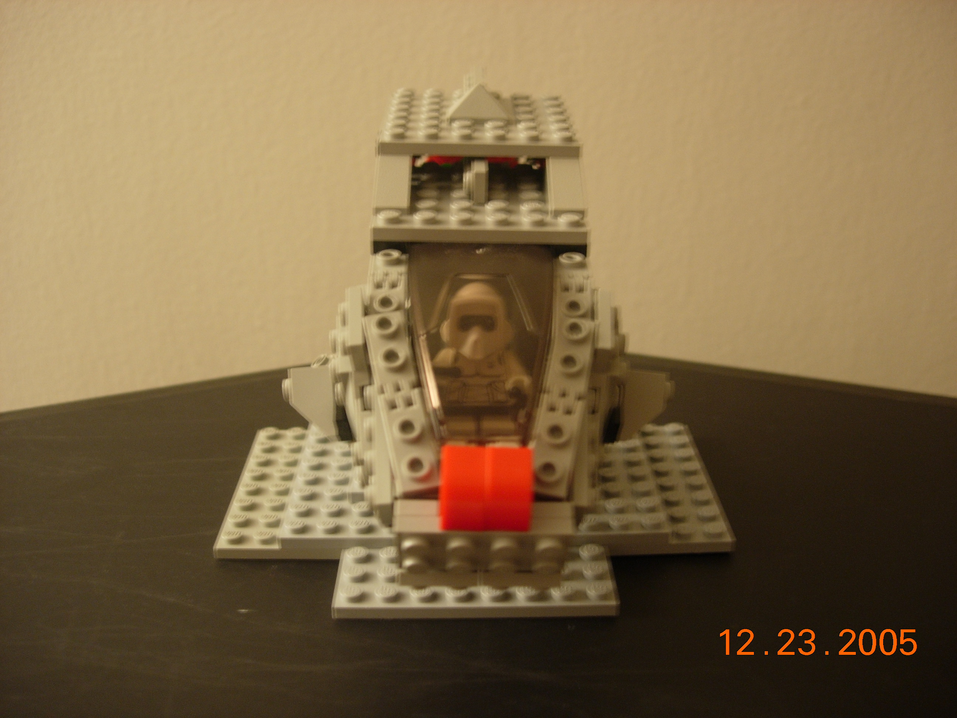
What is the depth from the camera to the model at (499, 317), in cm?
26.5
